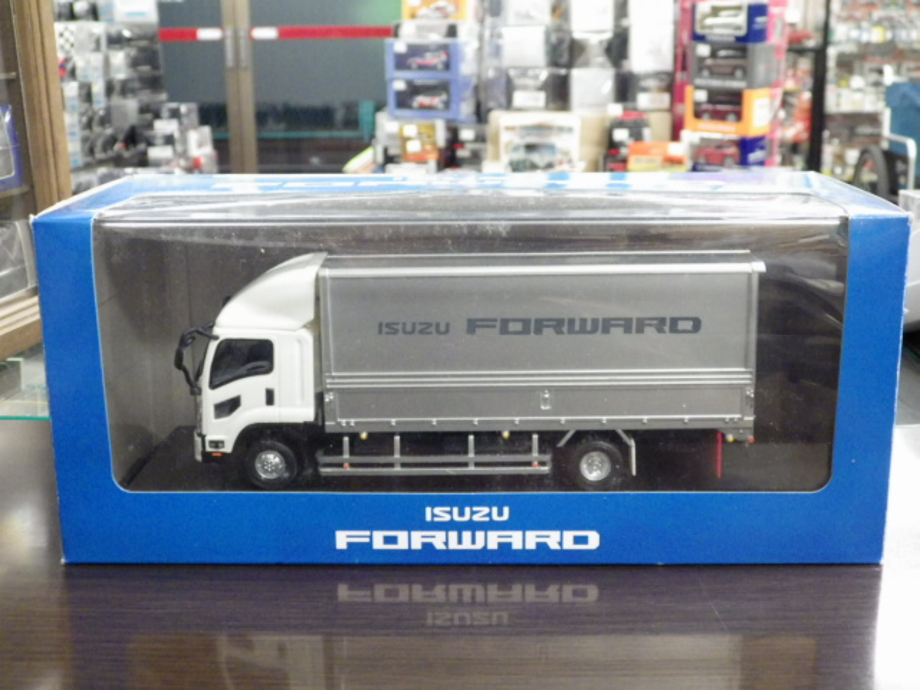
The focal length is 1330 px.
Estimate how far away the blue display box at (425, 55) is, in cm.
272.7
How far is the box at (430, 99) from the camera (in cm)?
272.6
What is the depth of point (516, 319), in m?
0.433
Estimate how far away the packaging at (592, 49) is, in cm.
278.2
